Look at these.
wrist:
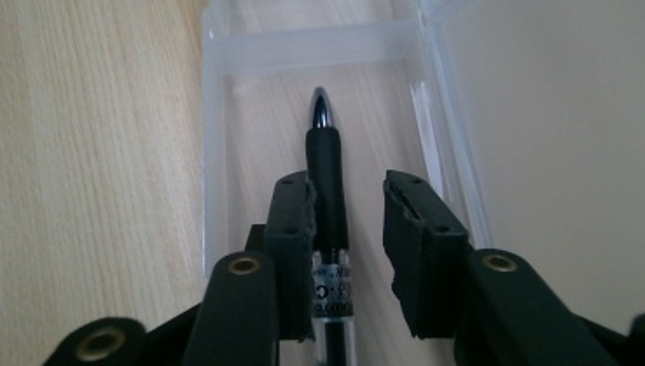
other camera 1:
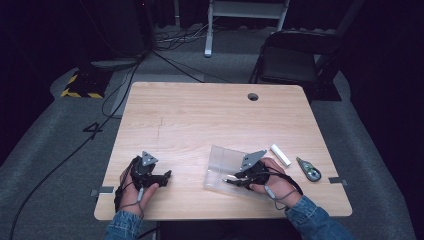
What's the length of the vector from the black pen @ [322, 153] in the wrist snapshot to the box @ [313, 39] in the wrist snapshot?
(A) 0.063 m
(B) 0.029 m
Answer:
(A) 0.063 m
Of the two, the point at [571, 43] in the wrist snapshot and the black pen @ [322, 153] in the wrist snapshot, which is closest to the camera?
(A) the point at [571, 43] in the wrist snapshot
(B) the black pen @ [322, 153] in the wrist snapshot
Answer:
(B) the black pen @ [322, 153] in the wrist snapshot
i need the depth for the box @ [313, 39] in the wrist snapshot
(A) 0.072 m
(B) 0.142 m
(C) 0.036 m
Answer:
(B) 0.142 m
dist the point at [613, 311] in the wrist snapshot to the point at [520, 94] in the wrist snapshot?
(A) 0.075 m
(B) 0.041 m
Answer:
(A) 0.075 m
